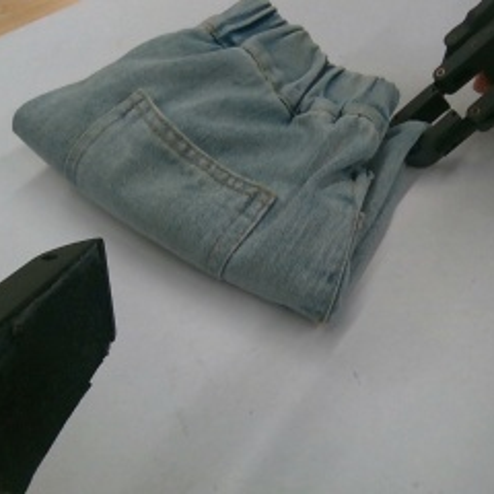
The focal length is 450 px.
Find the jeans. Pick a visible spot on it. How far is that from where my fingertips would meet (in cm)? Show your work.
Where the fingertips would meet: pixel (324, 255), depth: about 11.2 cm
Jeans: pixel (221, 138), depth: about 22.6 cm
Forward = object depth - fingertip depth = 22.6 - 11.2 = 11.4 cm
Right of the fingertips: about -4.2 cm
Down from the fingertips: about -5.7 cm
Distance = sqrt(forward^2 + right^2 + down^2) = sqrt(11.4^2 + (-4.2)^2 + (-5.7)^2) = 13.4 cm
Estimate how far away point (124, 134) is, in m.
0.218
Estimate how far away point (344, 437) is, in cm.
18.6
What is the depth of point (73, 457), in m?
0.176
